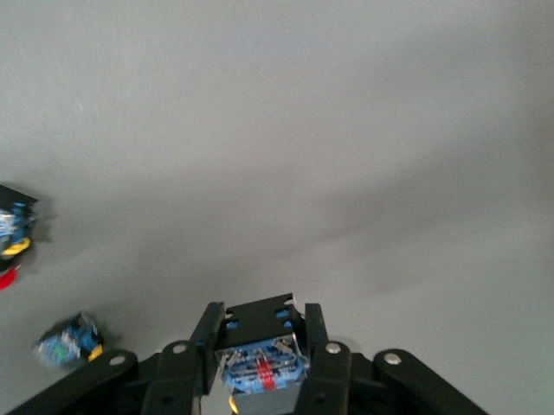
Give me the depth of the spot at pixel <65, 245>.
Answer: 271 millimeters
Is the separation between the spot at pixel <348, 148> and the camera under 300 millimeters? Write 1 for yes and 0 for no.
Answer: 1
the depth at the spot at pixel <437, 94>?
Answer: 225 millimeters
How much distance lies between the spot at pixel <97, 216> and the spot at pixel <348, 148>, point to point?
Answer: 199 millimeters
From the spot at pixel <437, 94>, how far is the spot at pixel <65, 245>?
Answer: 305 millimeters
